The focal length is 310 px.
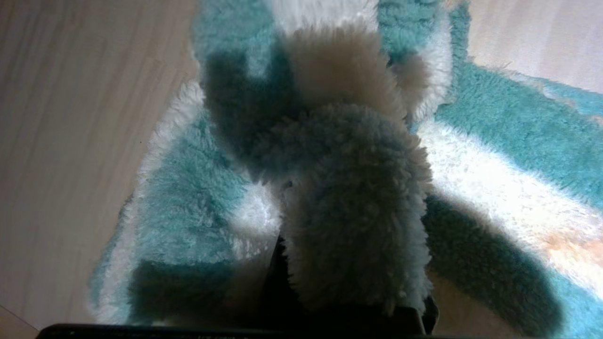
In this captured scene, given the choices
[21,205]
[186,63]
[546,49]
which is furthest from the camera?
[21,205]

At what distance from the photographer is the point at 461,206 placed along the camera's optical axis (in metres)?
0.123

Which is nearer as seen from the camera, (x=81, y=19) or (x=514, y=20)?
(x=514, y=20)

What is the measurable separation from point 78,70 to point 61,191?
0.076 metres

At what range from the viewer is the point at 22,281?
0.661ft

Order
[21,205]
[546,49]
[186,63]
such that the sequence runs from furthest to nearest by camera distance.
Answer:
[21,205] → [186,63] → [546,49]

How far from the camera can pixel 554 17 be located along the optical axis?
130 millimetres

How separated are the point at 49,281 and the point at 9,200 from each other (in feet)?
0.195

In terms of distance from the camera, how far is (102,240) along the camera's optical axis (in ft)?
0.611

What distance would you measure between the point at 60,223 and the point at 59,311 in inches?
2.32

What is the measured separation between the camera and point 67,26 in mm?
180

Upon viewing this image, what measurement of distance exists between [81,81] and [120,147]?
0.047 m

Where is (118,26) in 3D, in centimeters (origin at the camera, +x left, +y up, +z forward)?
(10.4, 8.4, 17.3)

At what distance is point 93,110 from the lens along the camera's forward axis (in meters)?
0.181

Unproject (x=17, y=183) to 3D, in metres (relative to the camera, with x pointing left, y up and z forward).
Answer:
(0.185, -0.007, 0.197)

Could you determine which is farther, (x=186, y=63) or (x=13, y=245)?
(x=13, y=245)

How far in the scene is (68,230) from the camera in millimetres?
191

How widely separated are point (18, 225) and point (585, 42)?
1.074 ft

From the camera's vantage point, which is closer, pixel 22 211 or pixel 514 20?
pixel 514 20

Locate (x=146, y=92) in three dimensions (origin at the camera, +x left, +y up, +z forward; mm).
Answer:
(88, 45, 172)

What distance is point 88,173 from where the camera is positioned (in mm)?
185

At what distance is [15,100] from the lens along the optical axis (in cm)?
19.2

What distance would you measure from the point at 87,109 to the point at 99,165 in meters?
0.034
